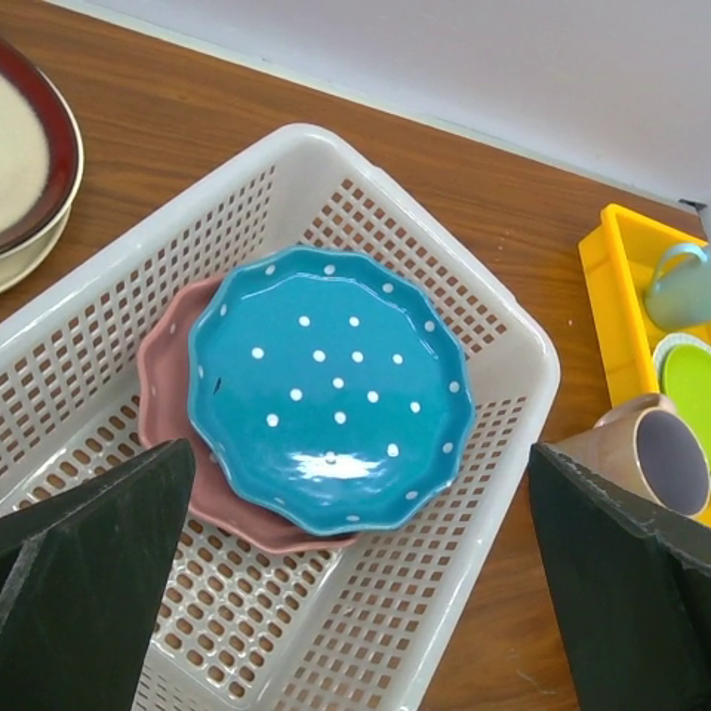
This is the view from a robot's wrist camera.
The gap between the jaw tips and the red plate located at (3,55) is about 42.0 cm.
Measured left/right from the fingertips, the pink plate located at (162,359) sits 12.9 cm left.
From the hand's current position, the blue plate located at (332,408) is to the left.
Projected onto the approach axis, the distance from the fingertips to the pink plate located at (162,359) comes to 15.3 cm.
